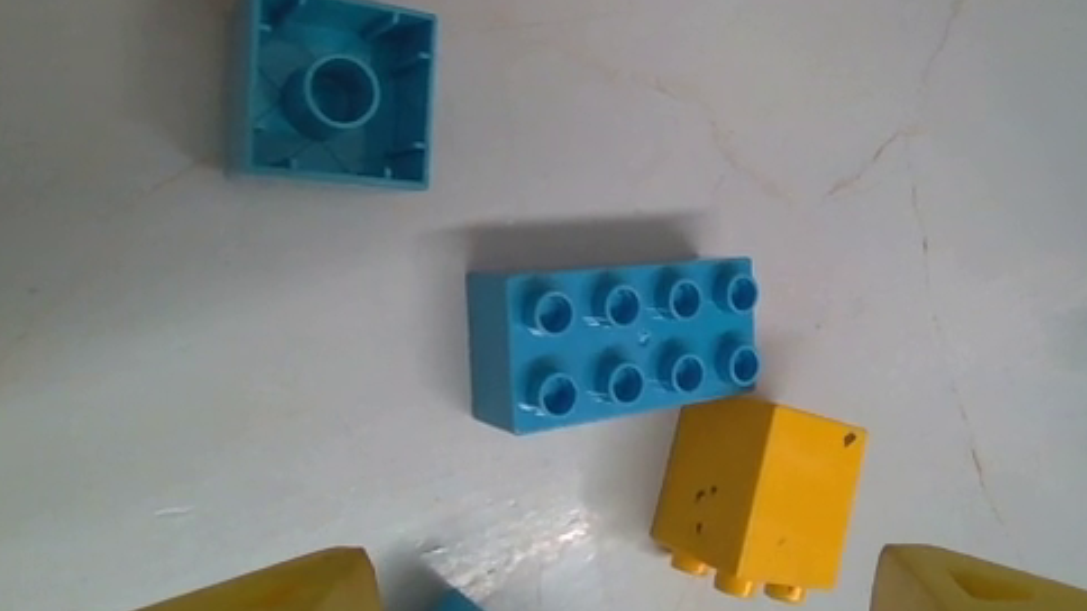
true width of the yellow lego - 44 millimetres
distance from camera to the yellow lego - 191 millimetres
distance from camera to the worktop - 293 millimetres
